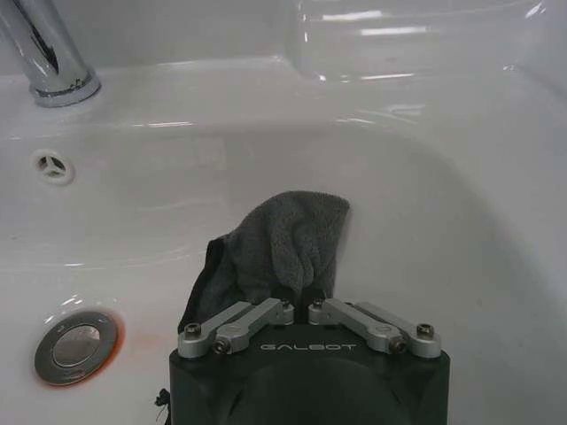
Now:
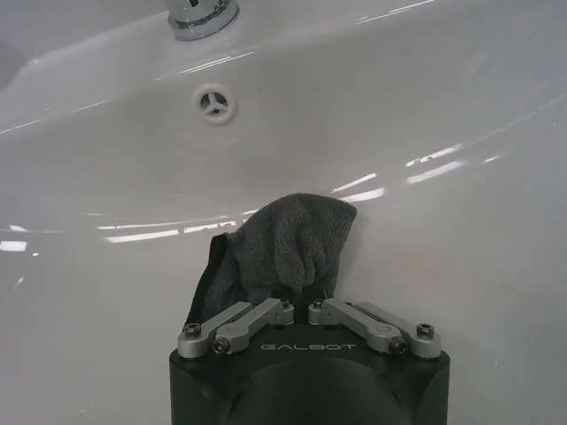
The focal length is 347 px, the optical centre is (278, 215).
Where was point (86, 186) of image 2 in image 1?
out of view
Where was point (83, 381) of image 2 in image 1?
out of view
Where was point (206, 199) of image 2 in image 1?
[46, 249]
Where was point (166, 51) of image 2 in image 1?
[21, 113]
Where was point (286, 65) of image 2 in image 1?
[118, 147]
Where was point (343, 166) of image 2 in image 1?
[171, 238]
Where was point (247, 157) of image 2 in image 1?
[85, 217]
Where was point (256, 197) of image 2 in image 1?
[94, 254]
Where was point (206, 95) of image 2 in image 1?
[44, 158]
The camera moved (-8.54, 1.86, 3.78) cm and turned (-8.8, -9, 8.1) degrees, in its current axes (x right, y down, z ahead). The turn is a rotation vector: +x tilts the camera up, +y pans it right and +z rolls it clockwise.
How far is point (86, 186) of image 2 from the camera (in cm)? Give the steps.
Same point in image 1: out of view, so can't triangulate
Depth ≈ 26.3 cm
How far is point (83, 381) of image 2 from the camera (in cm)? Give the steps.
Same point in image 1: out of view, so can't triangulate
Depth ≈ 25.9 cm
